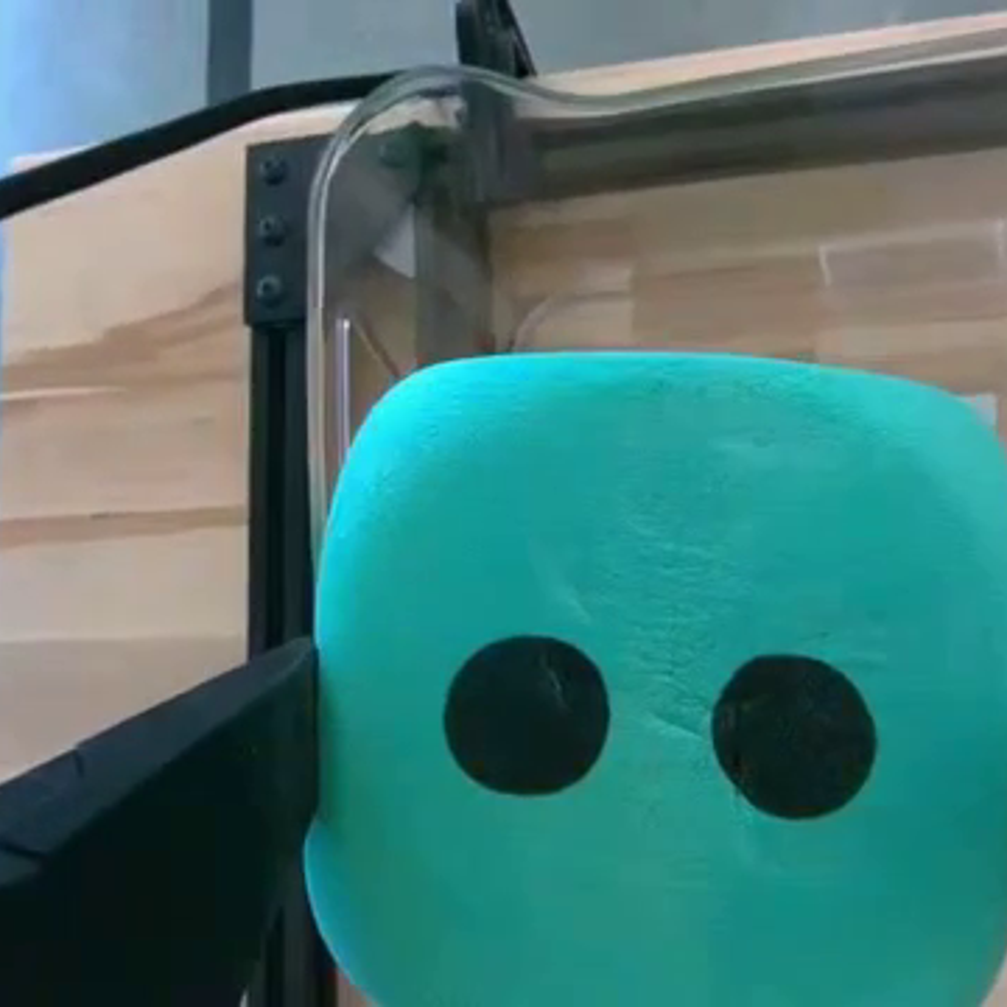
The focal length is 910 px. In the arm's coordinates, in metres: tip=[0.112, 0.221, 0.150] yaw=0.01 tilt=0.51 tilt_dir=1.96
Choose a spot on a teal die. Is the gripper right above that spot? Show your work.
Teal die: at (672, 703)
Spot straight below the gripper: (665, 669)
Offset right in the picture ≈ 0.003 m
Offset up in the picture ≈ -0.002 m
Picture right, in the arm's axes = (cos(yaw), sin(yaw)) = (cos(0.01), sin(0.01)) = (1.000, 0.010)
Picture up, in the arm's axes = (-sin(yaw), cos(yaw)) = (-0.010, 1.000)
Move = offset right × picture right + offset up × picture up = 0.003 × (1.000, 0.010) + (-0.002) × (-0.010, 1.000) = (0.003, -0.002) m
Goal = tip + move = (0.112, 0.221) + (0.003, -0.002) = (0.115, 0.219) m
Distance to move = √(0.003² + (-0.002)²) = 0.004 m
Lined up (within 0.02 m)? 0.004 < 0.02, so yes
